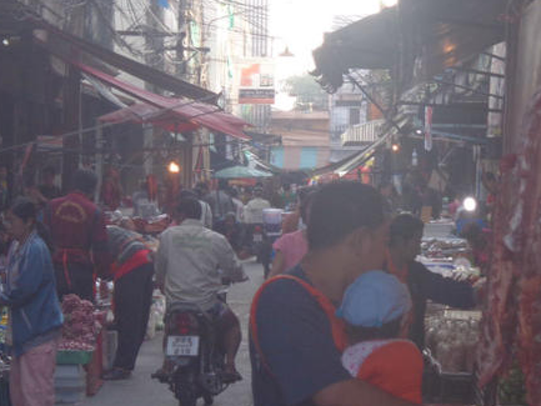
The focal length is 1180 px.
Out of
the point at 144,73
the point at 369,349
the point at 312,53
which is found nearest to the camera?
the point at 369,349

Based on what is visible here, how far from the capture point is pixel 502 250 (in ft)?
11.9

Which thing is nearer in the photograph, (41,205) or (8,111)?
(41,205)

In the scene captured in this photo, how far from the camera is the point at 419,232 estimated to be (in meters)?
7.32

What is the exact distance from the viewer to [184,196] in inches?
461

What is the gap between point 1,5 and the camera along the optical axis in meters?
16.4

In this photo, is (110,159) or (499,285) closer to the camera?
(499,285)

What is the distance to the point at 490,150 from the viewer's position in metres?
22.1

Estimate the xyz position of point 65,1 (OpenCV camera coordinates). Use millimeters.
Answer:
(-4056, -3981, 23180)

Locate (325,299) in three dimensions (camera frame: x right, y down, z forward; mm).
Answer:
(163, 286, 3501)

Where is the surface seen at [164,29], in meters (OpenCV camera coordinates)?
(-3.41, -5.58, 37.74)

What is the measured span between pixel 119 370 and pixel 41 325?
4.47 m

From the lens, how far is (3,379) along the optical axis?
933 centimetres

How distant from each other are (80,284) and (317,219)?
9630 mm

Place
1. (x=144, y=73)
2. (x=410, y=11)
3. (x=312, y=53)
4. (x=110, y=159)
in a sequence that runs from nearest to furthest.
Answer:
(x=410, y=11) → (x=312, y=53) → (x=144, y=73) → (x=110, y=159)

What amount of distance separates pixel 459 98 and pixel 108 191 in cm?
1008

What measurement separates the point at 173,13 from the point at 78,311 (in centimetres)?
3889

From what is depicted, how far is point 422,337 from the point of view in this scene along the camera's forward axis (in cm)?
771

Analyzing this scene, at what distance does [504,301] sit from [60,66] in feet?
73.7

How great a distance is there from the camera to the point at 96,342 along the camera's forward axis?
12129 millimetres

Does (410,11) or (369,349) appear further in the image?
(410,11)

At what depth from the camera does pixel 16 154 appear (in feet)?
70.2

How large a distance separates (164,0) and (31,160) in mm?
22442
